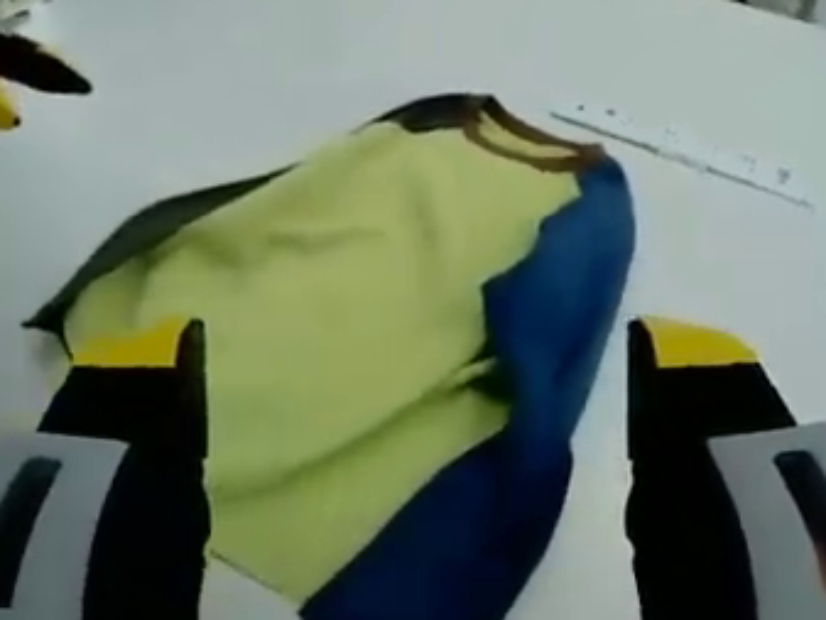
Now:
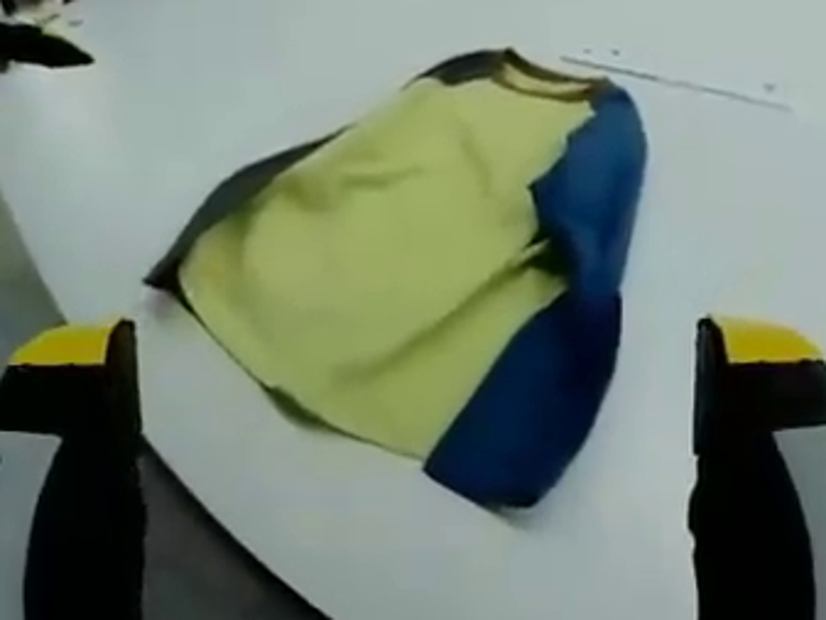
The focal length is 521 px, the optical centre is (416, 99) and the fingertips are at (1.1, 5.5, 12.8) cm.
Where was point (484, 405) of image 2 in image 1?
[386, 553]
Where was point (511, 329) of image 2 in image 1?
[432, 466]
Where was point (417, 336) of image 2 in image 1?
[321, 453]
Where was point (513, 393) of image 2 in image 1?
[422, 548]
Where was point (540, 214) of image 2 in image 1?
[490, 325]
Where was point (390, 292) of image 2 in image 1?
[298, 391]
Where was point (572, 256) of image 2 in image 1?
[520, 386]
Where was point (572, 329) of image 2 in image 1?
[505, 481]
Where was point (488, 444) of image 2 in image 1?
[387, 603]
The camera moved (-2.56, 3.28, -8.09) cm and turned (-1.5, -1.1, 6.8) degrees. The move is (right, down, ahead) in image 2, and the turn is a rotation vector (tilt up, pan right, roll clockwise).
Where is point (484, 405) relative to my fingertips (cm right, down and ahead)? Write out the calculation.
Same point in image 1: (386, 553)
Lens distortion: too large to triangulate
Estimated depth ≈ 25.9 cm
Right of the camera ≈ 3.9 cm
Down from the camera ≈ 17.5 cm
From the fingertips = (right, down, depth) - fingertips = (3.9, 17.5, 25.9) - (1.1, 5.5, 12.8) = (2.8, 12.0, 13.1) cm
Would the fingertips close on that exact spot? no
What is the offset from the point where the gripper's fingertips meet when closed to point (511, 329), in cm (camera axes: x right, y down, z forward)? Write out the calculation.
Same point in image 1: (432, 466)
Lens distortion: too large to triangulate
Estimated depth ≈ 30.6 cm
Right of the camera ≈ 6.1 cm
Down from the camera ≈ 14.7 cm
From the fingertips = (right, down, depth) - fingertips = (6.1, 14.7, 30.6) - (1.1, 5.5, 12.8) = (5.0, 9.2, 17.8) cm
Would the fingertips close on that exact spot? no
